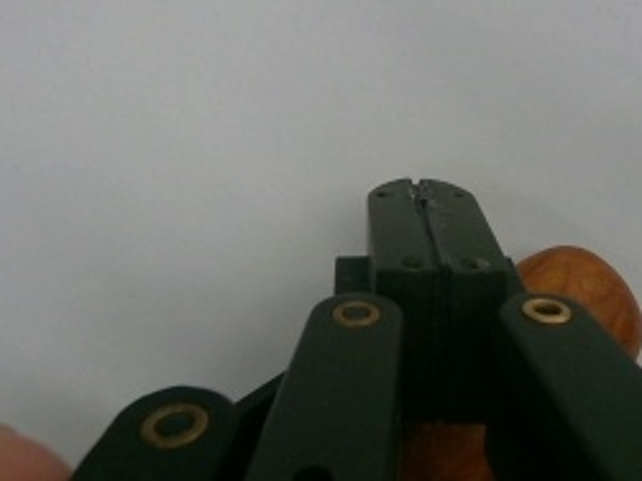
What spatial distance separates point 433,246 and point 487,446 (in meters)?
0.032

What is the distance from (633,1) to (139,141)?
0.397 feet

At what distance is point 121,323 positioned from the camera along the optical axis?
0.379 ft

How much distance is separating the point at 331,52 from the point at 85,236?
0.066m

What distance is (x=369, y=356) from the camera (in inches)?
2.59

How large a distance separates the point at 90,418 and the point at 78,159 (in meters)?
0.053

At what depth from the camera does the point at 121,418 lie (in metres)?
0.063

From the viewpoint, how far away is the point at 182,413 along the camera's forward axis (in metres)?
0.064

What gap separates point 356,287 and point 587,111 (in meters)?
0.075

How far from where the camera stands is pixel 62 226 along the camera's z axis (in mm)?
119

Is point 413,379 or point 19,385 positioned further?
point 19,385

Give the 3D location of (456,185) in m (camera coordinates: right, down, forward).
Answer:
(0.029, -0.012, 0.117)

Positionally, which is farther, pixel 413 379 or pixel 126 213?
pixel 126 213

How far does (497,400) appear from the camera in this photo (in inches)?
3.09

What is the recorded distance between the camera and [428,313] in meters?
0.081

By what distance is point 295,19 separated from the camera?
128mm

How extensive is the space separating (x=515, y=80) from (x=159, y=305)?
0.303 ft

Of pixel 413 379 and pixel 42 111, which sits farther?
pixel 42 111

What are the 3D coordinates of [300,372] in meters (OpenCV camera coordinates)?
(-0.002, 0.015, 0.064)

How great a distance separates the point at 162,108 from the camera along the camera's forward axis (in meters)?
0.124

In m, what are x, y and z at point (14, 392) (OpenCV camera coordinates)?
(-0.059, 0.029, 0.113)
